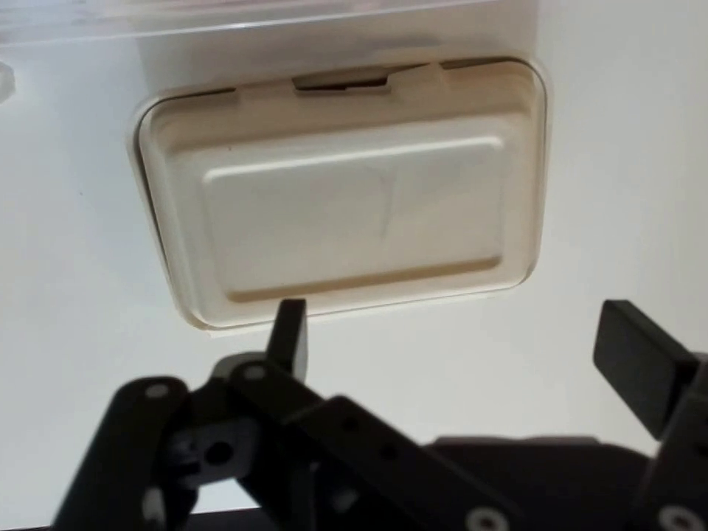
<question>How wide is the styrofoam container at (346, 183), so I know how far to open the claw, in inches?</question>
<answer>roughly 5.7 inches</answer>
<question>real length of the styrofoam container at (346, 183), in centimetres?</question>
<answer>roughly 22.4 centimetres</answer>
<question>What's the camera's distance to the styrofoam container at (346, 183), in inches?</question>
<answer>roughly 11.7 inches</answer>
